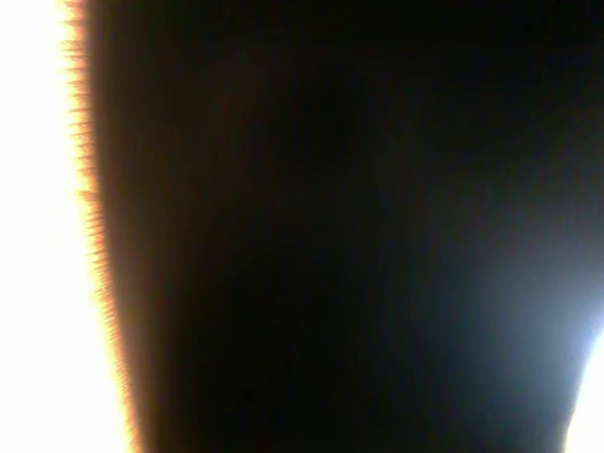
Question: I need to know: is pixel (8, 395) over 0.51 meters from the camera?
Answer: no

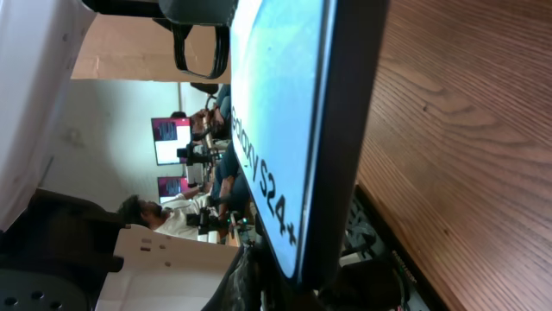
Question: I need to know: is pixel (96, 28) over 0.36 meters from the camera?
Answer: yes

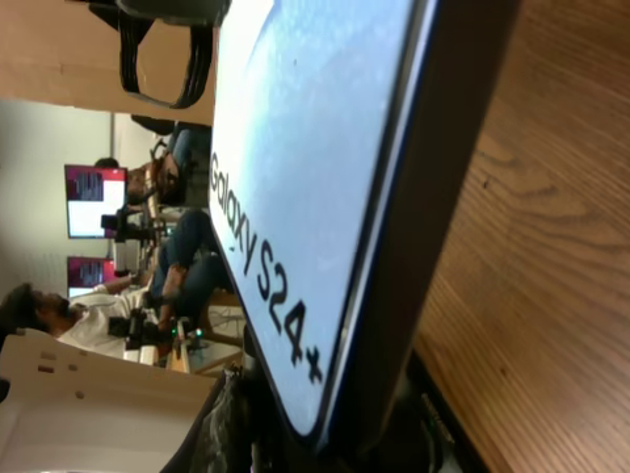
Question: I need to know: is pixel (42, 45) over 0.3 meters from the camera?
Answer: yes

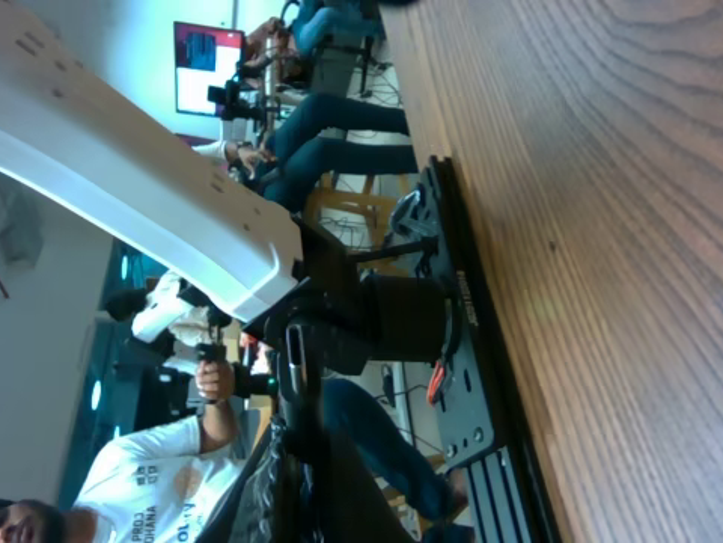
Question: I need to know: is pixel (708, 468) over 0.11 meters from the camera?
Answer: yes

